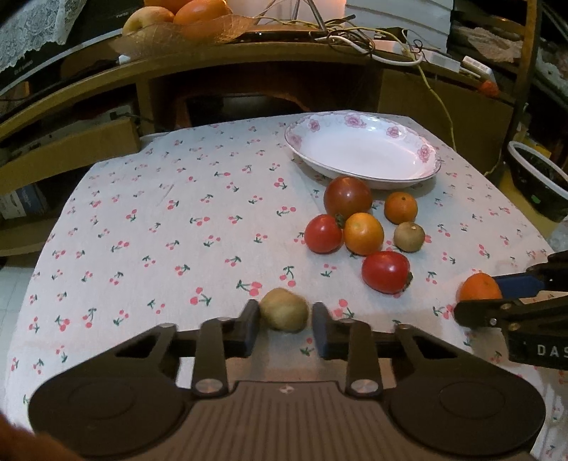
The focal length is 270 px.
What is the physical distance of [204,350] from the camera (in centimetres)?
7.8

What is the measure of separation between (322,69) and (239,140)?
1.001ft

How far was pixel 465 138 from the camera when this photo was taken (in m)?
0.479

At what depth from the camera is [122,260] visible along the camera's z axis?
197mm

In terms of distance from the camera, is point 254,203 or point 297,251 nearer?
point 297,251

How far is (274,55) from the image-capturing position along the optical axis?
0.324 m

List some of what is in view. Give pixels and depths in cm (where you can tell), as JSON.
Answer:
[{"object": "wooden shelf", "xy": [248, 60], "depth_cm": 32.5}, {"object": "brown kiwi", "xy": [409, 236], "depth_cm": 19.6}, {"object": "fruit bowl", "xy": [176, 28]}, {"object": "white flowered plate", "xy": [361, 156], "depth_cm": 30.3}, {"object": "dark tomato", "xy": [347, 197], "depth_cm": 20.8}, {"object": "mandarin", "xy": [401, 207], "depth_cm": 21.7}]

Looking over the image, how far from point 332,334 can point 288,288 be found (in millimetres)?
85

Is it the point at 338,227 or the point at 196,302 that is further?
the point at 338,227

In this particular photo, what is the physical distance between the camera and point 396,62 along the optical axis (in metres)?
0.343

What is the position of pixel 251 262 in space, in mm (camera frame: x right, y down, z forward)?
(-26, 13, 201)

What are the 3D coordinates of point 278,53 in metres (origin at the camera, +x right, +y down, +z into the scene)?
(-0.011, -0.287, 0.319)

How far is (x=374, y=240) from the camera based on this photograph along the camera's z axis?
0.629 feet

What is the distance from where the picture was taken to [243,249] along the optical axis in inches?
8.24

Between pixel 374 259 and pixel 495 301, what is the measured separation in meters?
0.090

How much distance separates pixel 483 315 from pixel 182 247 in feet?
0.761

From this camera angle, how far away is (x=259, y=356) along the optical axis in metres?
0.150

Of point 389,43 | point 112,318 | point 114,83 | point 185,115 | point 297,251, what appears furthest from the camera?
point 389,43
